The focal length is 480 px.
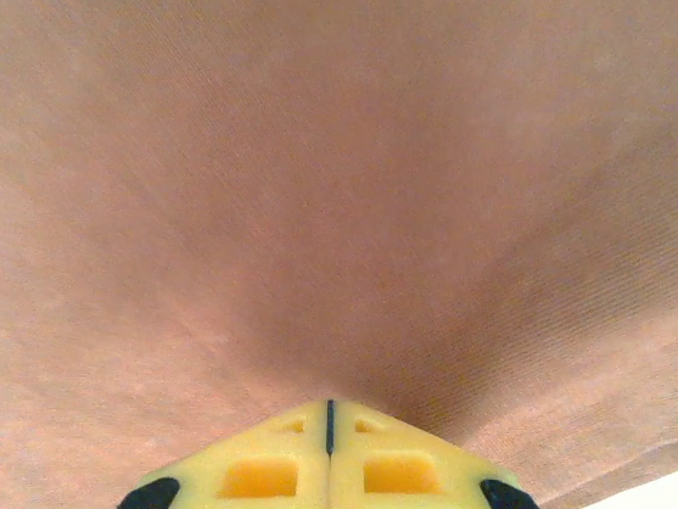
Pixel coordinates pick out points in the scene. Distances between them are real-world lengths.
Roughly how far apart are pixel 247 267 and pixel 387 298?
0.098ft

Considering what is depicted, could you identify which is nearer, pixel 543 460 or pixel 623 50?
pixel 623 50

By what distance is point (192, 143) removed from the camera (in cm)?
9.4

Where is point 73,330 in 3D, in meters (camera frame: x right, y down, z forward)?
(-0.059, 0.017, 0.105)

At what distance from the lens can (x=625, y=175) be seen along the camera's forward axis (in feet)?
0.30

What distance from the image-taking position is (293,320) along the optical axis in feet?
0.34

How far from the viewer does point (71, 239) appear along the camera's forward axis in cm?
9.9

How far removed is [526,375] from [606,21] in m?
0.07

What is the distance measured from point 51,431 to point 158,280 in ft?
0.16

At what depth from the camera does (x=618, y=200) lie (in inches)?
3.68

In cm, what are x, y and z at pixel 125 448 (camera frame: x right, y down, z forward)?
(-5.0, 4.6, 11.2)

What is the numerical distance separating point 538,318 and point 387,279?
33 mm

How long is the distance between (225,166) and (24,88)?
43mm

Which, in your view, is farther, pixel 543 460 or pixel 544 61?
pixel 543 460

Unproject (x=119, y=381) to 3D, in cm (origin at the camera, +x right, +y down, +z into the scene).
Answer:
(-5.0, 2.9, 10.7)

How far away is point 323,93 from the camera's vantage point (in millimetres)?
90

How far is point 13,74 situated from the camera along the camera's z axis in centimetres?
9.1

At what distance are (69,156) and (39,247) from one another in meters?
0.02

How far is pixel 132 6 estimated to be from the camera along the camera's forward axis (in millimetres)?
88

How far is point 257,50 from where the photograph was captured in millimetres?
89
